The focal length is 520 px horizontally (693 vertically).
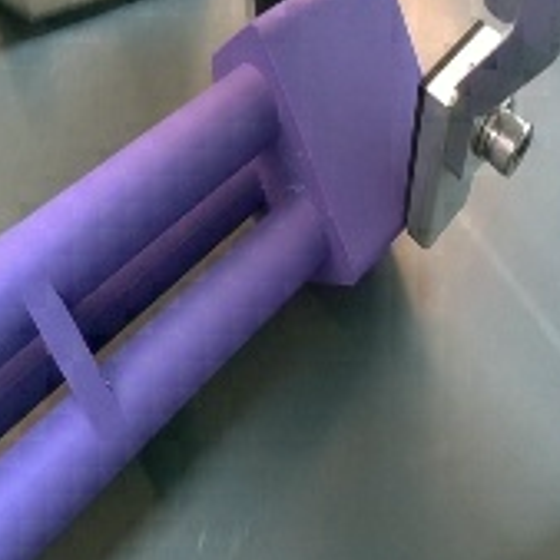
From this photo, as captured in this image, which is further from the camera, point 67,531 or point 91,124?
point 91,124

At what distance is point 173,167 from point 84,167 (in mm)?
71

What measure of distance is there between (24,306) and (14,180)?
0.264 ft

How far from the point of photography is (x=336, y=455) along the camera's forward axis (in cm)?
13.3

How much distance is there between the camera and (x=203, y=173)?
122mm

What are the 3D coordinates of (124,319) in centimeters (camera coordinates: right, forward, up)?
(-4.1, 14.3, -0.8)

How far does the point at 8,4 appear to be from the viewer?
0.19m

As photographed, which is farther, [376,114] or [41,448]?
[376,114]

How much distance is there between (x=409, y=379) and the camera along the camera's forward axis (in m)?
0.14

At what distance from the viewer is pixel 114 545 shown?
125 mm

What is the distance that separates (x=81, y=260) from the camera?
111 mm

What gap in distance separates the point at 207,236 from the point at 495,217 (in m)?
0.10

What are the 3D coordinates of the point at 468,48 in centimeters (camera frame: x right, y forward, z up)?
(4.2, 10.9, 3.9)

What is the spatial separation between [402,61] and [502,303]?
6.2 cm

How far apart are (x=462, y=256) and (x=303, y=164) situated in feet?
0.20

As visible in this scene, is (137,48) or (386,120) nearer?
(386,120)

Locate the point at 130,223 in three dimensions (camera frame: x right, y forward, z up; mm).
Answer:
(-32, 115, 9)

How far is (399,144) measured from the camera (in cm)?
14.4

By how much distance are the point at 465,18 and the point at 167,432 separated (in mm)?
179

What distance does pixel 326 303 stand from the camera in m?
0.15

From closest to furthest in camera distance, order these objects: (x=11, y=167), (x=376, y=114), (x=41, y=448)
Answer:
(x=41, y=448), (x=376, y=114), (x=11, y=167)

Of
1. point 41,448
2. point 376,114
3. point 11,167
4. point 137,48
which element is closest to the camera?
point 41,448

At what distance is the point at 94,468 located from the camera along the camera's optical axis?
0.12m
